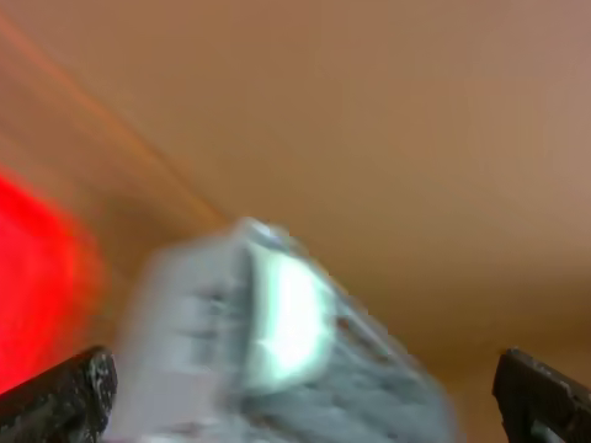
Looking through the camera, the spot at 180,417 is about 0.25 m away.
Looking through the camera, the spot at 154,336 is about 0.32 m away.
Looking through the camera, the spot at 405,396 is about 0.54 m away.
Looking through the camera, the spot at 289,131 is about 0.37 m away.
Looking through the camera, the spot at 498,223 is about 0.44 m away.
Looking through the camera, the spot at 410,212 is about 0.44 m away.
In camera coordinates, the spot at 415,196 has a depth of 0.42 m.
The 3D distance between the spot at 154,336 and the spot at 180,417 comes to 0.08 m.
